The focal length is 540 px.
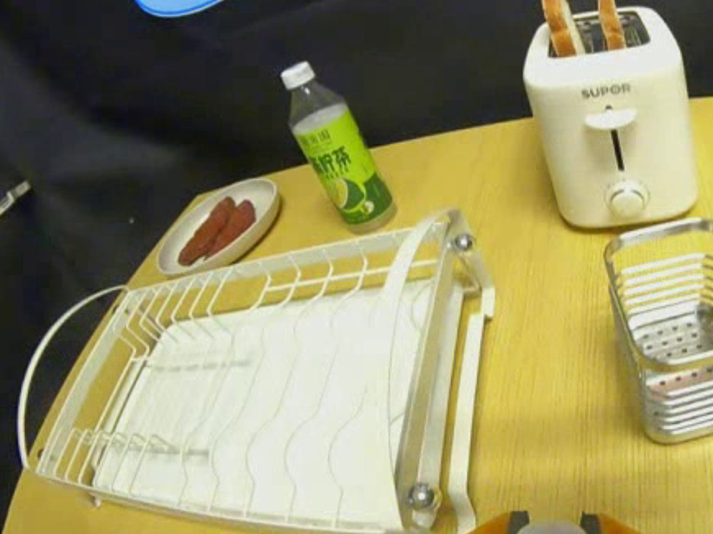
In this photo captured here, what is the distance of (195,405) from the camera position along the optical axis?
47.7 cm

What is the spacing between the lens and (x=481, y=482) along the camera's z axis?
0.294 meters

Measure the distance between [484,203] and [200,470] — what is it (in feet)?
1.289

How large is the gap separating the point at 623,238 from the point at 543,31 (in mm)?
296

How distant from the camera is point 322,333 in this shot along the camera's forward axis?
1.519ft

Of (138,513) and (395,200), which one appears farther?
(395,200)

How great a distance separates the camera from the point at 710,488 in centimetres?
21.4

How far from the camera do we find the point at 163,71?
808 mm

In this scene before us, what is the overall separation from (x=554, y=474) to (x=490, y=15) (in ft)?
2.056

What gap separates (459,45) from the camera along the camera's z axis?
665 mm

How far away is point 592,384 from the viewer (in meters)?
0.308

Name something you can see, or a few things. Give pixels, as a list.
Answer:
- square wire basket (690,330)

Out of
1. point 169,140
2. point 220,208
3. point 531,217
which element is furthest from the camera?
point 169,140

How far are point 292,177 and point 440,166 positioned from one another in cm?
26.1

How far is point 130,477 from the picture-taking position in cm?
45.5

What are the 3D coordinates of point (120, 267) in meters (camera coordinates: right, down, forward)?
(-0.543, -0.010, 1.124)

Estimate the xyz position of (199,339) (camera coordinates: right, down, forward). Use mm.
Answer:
(-173, 81, 553)

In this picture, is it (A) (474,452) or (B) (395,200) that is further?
(B) (395,200)
